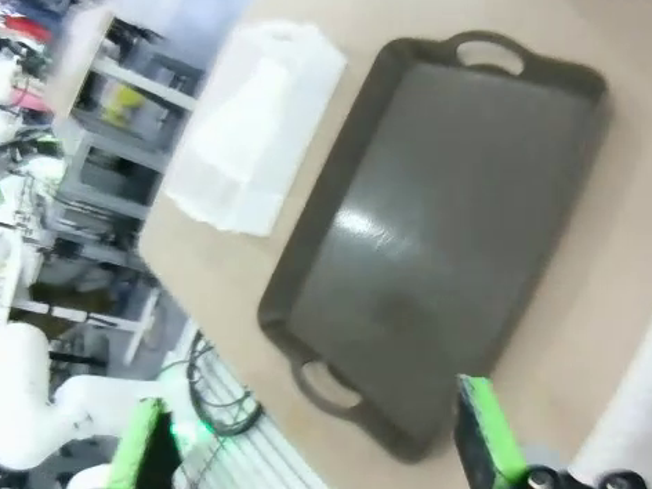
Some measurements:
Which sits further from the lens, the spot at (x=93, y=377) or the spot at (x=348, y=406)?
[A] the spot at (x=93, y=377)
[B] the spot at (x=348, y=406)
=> [A] the spot at (x=93, y=377)
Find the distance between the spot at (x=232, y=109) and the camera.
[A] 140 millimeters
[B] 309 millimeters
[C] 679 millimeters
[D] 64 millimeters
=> [C] 679 millimeters
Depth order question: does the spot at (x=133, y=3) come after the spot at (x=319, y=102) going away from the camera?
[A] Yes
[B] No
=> [A] Yes
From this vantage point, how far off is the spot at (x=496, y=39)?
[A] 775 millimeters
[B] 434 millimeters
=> [B] 434 millimeters
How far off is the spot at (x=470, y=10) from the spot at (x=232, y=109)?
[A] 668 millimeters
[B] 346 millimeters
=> [B] 346 millimeters
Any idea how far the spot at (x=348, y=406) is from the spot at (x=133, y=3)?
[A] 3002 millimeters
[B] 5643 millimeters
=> [B] 5643 millimeters
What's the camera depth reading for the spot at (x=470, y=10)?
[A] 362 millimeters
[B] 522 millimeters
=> [B] 522 millimeters
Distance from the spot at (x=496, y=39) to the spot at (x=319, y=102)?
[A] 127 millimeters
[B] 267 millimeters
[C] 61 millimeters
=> [B] 267 millimeters
